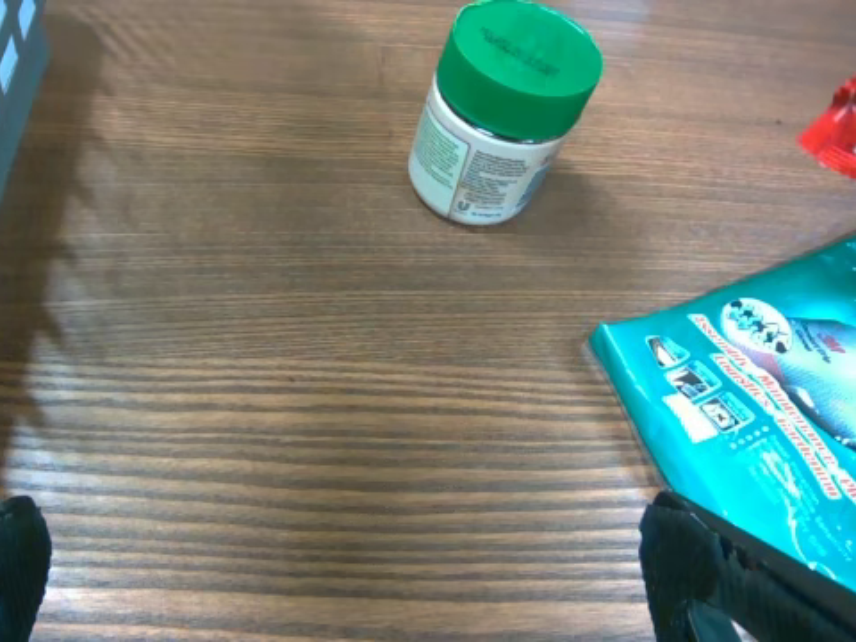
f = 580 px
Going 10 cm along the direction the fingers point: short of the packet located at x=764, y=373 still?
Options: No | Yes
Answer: Yes
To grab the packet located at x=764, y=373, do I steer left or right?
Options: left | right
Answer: right
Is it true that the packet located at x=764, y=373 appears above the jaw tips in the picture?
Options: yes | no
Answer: yes
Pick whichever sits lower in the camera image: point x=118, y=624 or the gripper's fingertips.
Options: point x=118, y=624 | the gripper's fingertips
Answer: point x=118, y=624
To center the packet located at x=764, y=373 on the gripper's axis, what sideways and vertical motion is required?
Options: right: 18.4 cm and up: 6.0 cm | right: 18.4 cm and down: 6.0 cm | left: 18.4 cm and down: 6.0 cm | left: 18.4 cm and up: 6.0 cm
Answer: right: 18.4 cm and down: 6.0 cm
